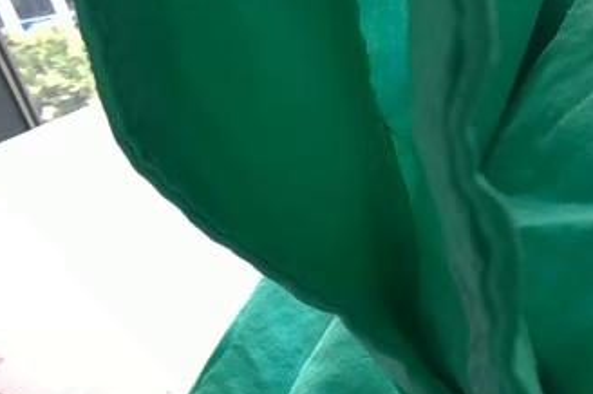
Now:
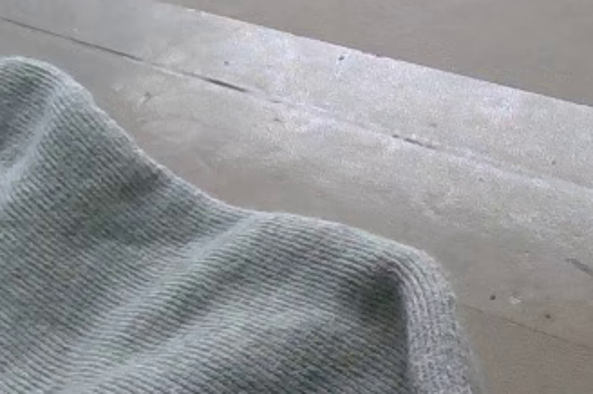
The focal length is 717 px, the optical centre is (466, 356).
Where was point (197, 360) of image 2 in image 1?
out of view
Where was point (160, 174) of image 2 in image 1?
out of view
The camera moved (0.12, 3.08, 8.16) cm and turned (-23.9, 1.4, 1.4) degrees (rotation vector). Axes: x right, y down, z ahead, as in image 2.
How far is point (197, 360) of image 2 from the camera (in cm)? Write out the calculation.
Match in image 1: out of view, so can't triangulate
Depth by eye ~ 11.5 cm
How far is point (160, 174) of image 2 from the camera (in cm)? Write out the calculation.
Match in image 1: out of view, so can't triangulate
Depth by eye ~ 14.4 cm
